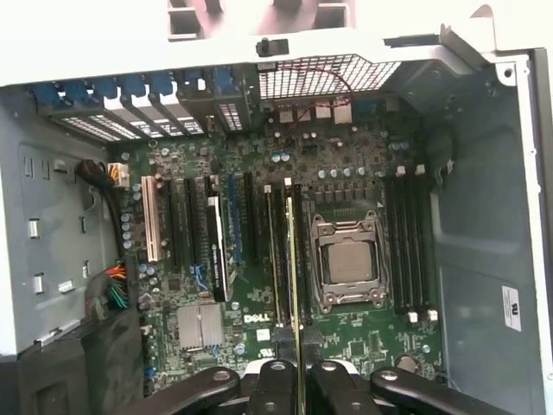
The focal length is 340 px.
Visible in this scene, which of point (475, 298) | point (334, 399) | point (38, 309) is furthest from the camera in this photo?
point (475, 298)

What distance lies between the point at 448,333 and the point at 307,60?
29.6 centimetres

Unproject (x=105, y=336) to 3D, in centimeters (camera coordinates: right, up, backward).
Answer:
(-13.3, -9.8, -26.7)

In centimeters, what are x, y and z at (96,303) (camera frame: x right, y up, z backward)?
(-14.9, -7.6, -28.3)

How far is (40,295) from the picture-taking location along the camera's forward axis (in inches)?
9.24

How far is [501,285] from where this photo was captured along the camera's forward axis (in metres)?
0.256

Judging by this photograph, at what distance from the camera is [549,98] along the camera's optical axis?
0.207 m

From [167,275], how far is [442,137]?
304mm

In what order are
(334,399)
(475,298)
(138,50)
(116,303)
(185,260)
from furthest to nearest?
(185,260) > (116,303) > (475,298) > (138,50) > (334,399)

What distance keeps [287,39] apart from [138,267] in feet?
0.848

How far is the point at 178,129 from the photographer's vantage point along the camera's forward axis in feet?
1.067

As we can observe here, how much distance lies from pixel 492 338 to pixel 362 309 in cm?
11.9

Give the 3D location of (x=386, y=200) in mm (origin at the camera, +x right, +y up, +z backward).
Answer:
(116, 13, -356)

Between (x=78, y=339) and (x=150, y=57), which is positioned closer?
(x=150, y=57)

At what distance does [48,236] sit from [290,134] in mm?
232

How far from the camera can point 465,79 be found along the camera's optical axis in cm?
23.6

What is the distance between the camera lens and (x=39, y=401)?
0.709ft

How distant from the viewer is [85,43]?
203 millimetres

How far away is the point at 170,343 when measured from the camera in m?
0.354

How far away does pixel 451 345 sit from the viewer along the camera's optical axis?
0.342m

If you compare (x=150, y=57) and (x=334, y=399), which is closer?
(x=334, y=399)

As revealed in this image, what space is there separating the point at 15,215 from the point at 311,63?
22.5 cm

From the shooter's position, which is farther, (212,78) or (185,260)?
(185,260)
